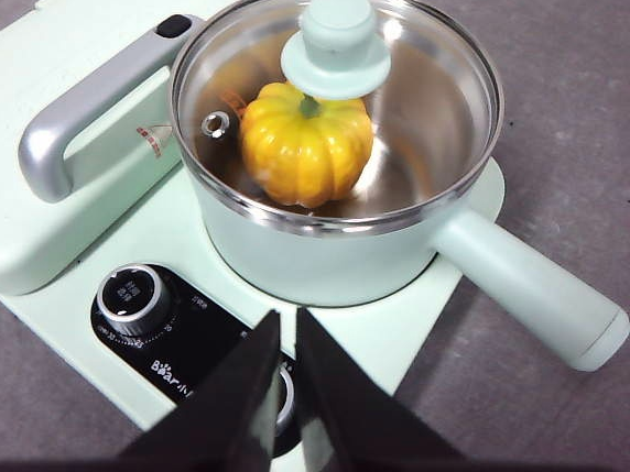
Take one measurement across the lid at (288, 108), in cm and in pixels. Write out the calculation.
Physical size ≈ 15.3 cm
Edges: (172, 108), (501, 108)
Apparent size = 501 − 172 = 329 px
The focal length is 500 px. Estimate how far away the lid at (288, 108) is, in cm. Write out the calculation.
Distance from the camera = focal length × physical size ÷ apparent size = 500 × 15.3 ÷ 329 = 23.3 cm
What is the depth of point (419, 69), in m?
0.269
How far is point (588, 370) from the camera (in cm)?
20.3
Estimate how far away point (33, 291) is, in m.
0.279
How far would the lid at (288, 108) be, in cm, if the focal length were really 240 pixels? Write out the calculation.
Distance from the camera = focal length × physical size ÷ apparent size = 240 × 15.3 ÷ 329 = 11.2 cm
